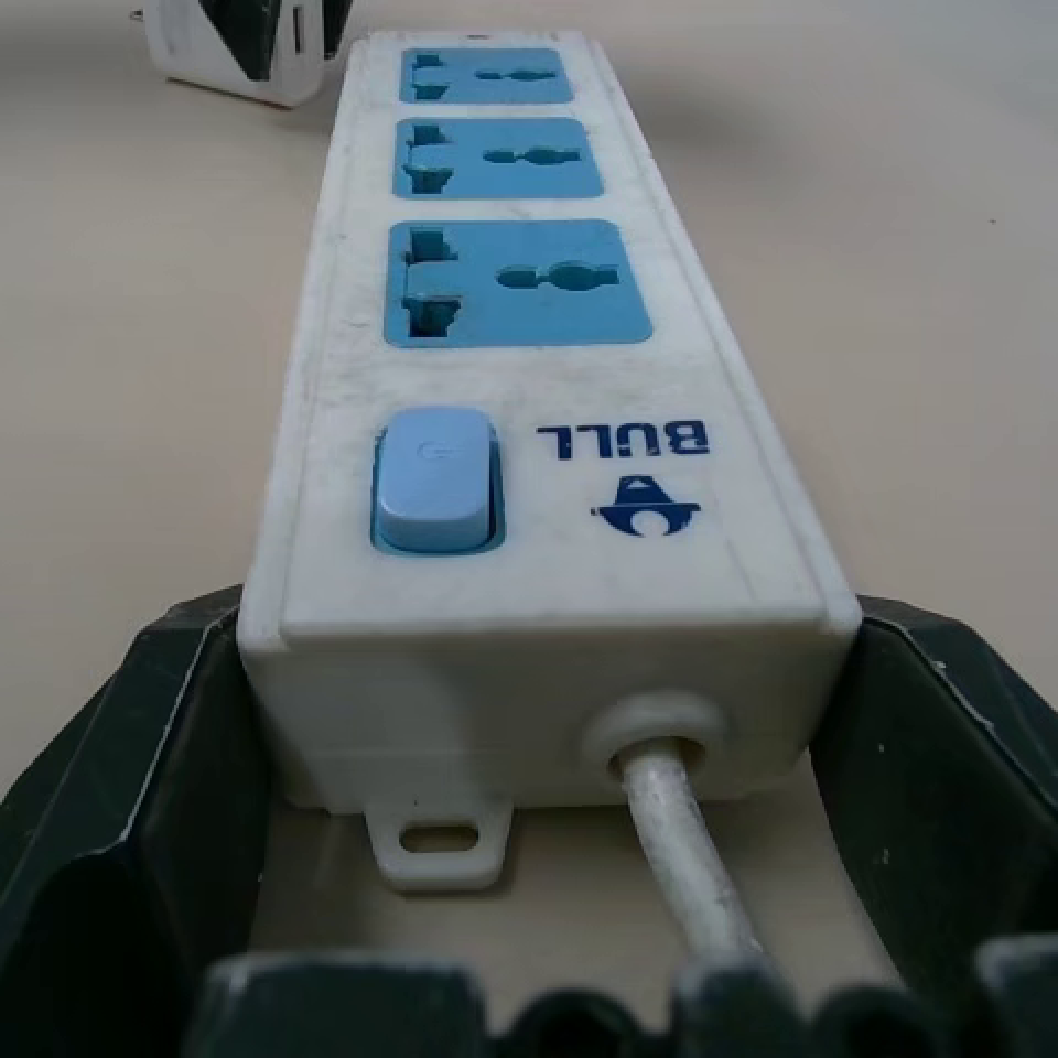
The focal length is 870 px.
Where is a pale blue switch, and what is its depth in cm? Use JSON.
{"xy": [435, 450], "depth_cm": 8.5}
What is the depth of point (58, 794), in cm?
6.2
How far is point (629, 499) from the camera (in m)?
0.085
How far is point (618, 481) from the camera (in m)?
0.087
